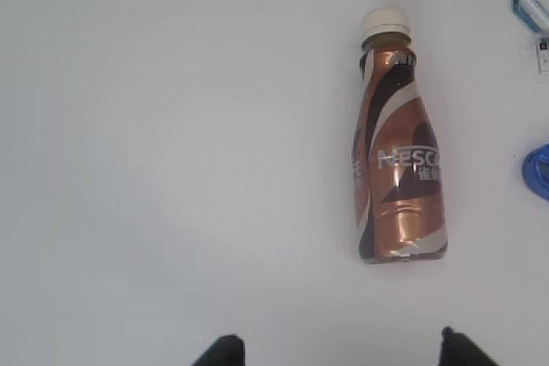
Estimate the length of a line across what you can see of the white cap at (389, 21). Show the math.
Real size ≈ 2.8 cm
Edge pixels: (363, 25), (407, 20)
Size in pixels = √((407 − 363)² + (25 − 20)²) = 44 px
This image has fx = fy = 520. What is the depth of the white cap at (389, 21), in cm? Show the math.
Distance from the camera = focal length × real size / size in pixels = 520 × 2.8 / 44 = 33.1 cm
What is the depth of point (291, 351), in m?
0.363
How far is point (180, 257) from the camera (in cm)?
36.4
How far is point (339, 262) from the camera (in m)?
0.367
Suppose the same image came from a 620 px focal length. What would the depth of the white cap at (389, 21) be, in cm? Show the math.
Distance from the camera = focal length × real size / size in pixels = 620 × 2.8 / 44 = 39.5 cm
